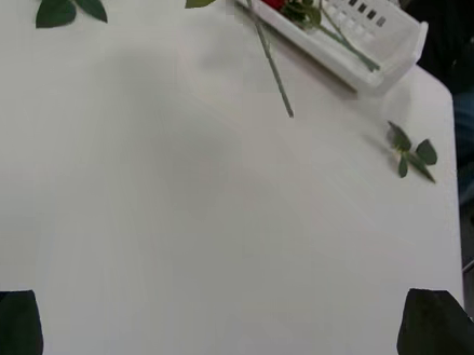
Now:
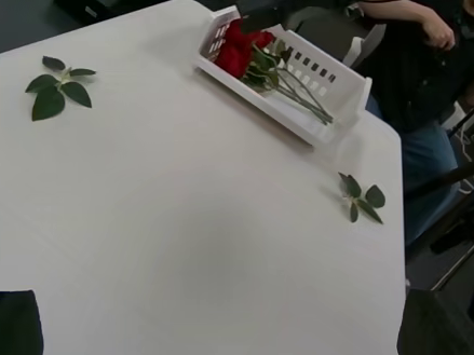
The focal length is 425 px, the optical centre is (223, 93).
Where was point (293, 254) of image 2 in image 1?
[333, 204]
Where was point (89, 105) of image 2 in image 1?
[104, 19]
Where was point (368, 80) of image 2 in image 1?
[424, 25]
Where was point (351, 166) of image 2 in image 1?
[399, 118]
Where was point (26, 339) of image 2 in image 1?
on the gripper
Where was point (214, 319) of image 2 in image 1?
[238, 269]
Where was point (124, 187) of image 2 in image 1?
[139, 110]
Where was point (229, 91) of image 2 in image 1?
[265, 25]
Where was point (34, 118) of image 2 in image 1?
[38, 25]
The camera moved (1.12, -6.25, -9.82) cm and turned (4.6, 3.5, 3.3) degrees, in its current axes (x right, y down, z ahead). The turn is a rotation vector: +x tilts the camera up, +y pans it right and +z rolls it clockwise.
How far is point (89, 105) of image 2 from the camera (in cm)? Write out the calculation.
In image 1: (104, 19)
Lens distortion: small
Corrected for the turn = (104, 19) rotated by (-4.6, -3.5, -3.3) degrees = (74, 60)
Shift in y = 60 − 105 = -45 px
Pixels from centre = 60 − 93 = -33 px
Depth = (focal length × move down − pixels from centre × move ahead) ÷ shift = (425 × (-6.25) − (-33) × (-9.82)) ÷ (-45) = (-2656.25 − 324.06) ÷ (-45) = -2980.31 ÷ (-45) = 66.2 cm
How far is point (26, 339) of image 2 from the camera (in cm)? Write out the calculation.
In image 1: it moves with the camera, so can't triangulate
Depth ≈ 10.1 cm
